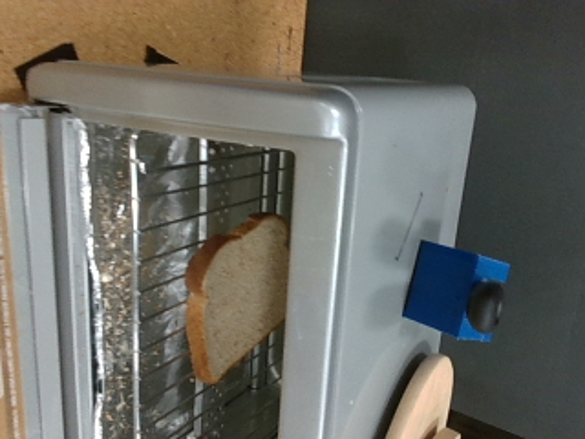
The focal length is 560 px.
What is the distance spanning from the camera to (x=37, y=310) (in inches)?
13.21

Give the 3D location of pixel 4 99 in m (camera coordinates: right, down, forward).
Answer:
(-0.186, -0.074, 0.353)

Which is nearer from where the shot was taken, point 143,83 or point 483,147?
point 143,83

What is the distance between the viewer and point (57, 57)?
1.238ft

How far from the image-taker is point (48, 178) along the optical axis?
1.049 ft

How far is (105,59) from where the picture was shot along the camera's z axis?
0.41m

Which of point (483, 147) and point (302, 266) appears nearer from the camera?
point (302, 266)

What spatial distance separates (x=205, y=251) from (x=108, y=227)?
0.209 ft

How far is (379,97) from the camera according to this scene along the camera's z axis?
26.9 cm

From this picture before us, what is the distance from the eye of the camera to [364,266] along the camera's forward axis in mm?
287

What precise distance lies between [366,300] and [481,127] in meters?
0.31

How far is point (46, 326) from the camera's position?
342mm

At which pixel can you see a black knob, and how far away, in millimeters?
[487,306], 256 millimeters

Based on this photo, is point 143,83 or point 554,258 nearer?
point 143,83

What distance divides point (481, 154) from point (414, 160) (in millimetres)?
264

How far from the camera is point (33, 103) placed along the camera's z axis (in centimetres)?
31.2

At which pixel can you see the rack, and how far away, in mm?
(165,202), 388 mm

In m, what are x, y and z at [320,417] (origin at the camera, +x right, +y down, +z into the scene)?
(0.010, 0.103, 0.288)

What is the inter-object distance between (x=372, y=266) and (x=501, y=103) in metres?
0.31
